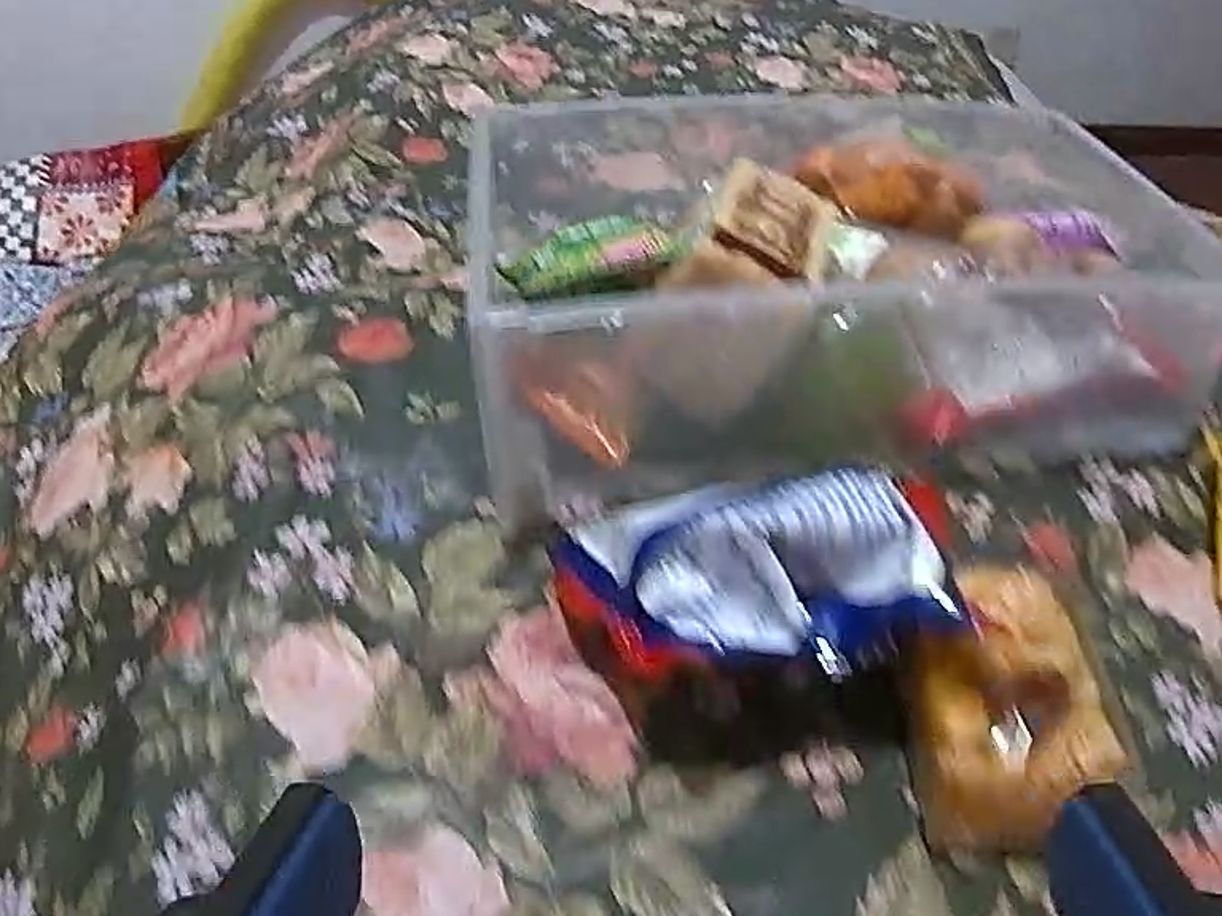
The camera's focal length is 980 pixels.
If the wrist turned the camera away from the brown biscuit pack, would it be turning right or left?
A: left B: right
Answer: A
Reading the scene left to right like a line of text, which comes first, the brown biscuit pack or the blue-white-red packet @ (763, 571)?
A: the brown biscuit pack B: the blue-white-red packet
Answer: B
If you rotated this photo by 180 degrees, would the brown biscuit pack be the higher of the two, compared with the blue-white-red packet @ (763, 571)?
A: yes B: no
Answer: A
